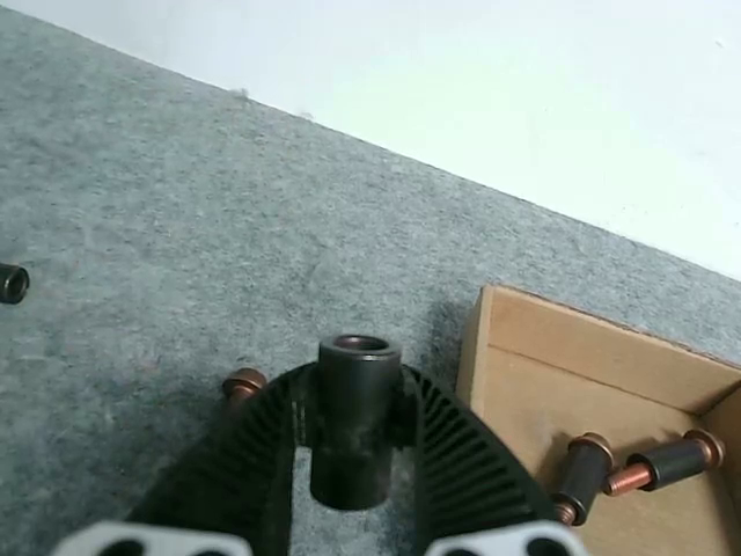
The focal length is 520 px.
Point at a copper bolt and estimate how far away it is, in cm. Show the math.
Pixel: (246, 381)
Endpoints: (225, 396), (259, 371)
Span in pixels = √((259 - 225)² + (396 - 371)²) = 42 px
Actual span ≈ 1.8 cm
Depth = focal length × actual span / span in pixels = 520 × 1.8 / 42 = 22.3 cm
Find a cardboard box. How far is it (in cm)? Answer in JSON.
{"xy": [551, 373], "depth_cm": 29.4}
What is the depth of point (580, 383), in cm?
29.4
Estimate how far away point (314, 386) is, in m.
0.12
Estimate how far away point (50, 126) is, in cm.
36.1
